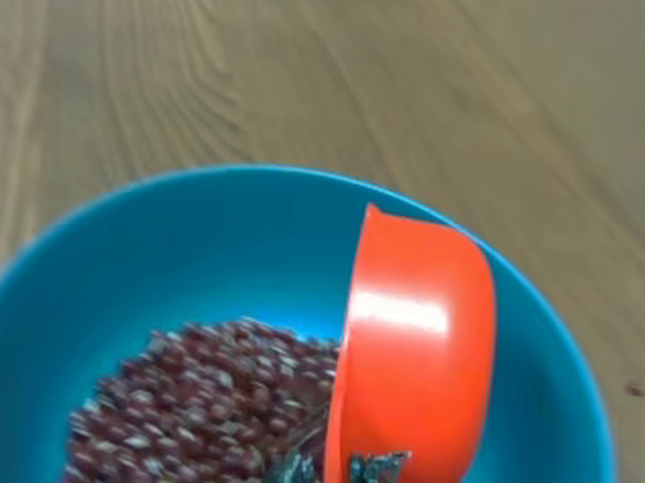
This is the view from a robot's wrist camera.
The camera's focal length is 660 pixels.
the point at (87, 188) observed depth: 354 millimetres.
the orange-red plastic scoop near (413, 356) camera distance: 121 millimetres.
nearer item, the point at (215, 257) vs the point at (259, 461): The point at (259, 461).
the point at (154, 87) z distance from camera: 438 millimetres.
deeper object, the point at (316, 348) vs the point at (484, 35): The point at (484, 35).
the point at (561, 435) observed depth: 184 millimetres.
